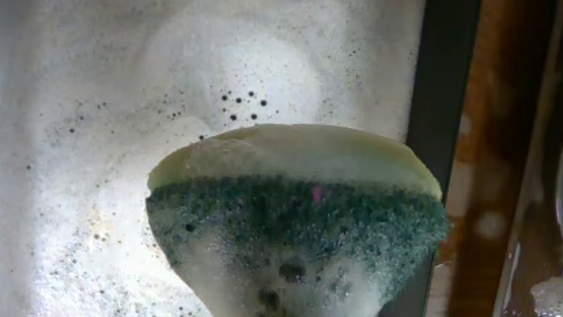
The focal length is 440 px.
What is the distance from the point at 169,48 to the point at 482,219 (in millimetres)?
153

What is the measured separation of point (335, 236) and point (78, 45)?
0.15 metres

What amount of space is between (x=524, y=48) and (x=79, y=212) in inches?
7.93

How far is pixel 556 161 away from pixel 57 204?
0.711ft

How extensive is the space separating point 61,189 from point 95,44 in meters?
0.06

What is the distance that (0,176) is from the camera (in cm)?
19.0

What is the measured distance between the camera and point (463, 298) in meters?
0.20

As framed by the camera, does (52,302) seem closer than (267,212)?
No

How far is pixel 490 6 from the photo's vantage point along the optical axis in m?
0.18

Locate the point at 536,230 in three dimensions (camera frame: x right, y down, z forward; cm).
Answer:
(11.5, 3.2, 19.2)

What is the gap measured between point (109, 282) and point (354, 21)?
0.501 ft

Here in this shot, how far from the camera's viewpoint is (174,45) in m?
0.18

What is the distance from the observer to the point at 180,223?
81 mm

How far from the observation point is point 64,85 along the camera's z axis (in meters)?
0.18

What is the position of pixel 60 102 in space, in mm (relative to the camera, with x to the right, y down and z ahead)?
(-90, -23, 186)

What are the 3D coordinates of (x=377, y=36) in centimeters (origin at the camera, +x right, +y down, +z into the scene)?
(3.9, -5.0, 18.2)

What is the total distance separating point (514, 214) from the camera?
191 millimetres

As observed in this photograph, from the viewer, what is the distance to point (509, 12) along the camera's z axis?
0.597ft

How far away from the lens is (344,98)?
0.18 meters

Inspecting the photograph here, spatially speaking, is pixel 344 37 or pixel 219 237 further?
pixel 344 37

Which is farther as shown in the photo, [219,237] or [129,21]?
[129,21]
